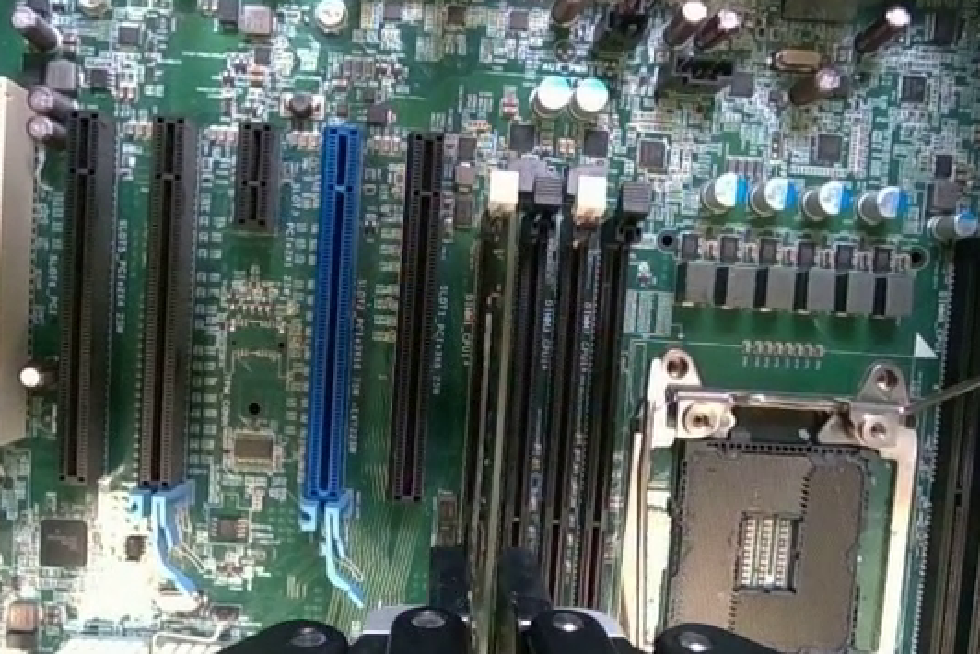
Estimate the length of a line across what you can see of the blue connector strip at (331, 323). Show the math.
Actual size ≈ 10.8 cm
Edges: (330, 581), (332, 126)
Apparent size = √((332 − 330)² + (581 − 126)²) = 455 px
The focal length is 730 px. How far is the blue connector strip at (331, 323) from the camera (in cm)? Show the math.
Distance from the camera = focal length × actual size / apparent size = 730 × 10.8 / 455 = 17.3 cm
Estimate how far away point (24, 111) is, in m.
0.169
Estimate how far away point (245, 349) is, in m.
0.182
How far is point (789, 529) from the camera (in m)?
0.189
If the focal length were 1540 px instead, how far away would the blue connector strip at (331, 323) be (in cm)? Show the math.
Distance from the camera = focal length × actual size / apparent size = 1540 × 10.8 / 455 = 36.6 cm
